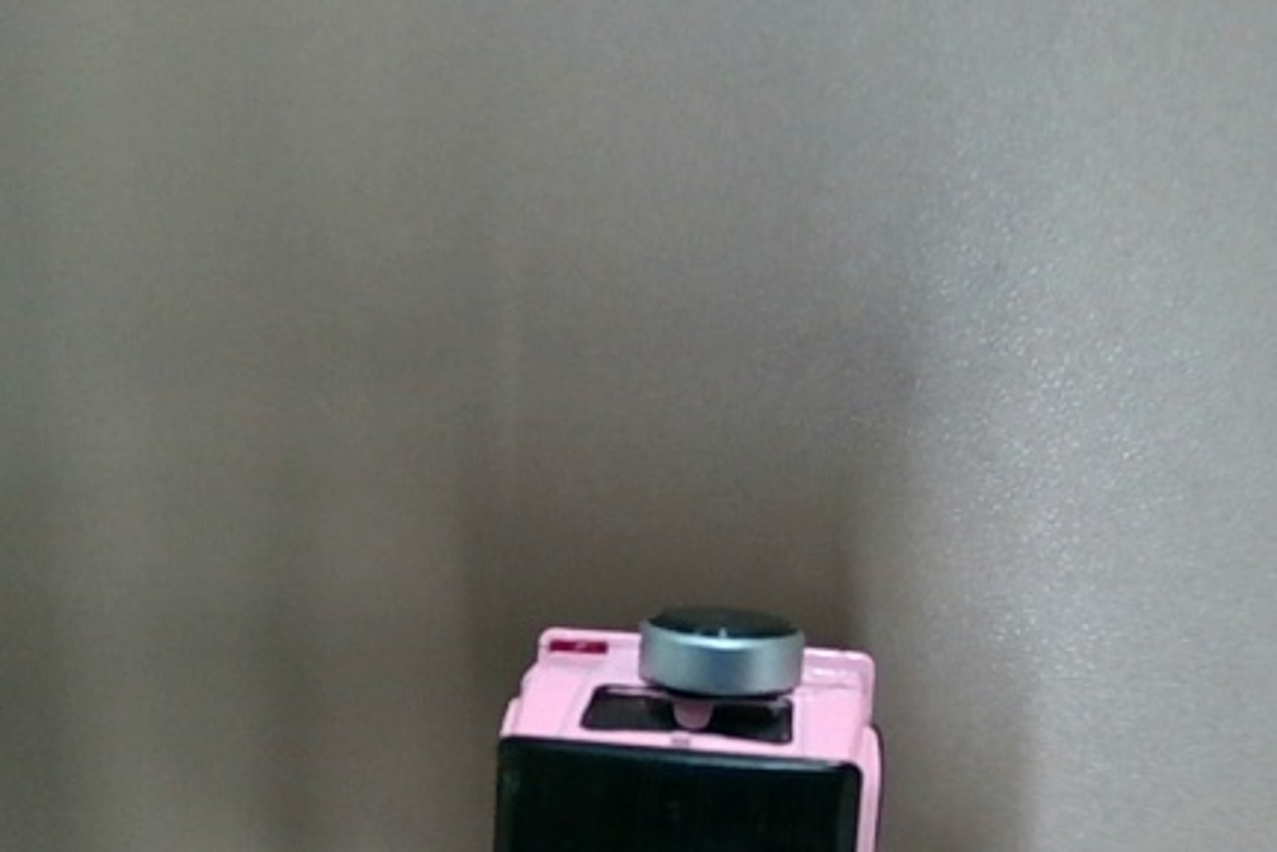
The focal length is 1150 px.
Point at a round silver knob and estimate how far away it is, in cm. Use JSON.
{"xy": [725, 655], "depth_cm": 13.7}
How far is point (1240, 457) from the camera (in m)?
0.168
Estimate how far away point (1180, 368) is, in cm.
16.7
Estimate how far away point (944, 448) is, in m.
0.171
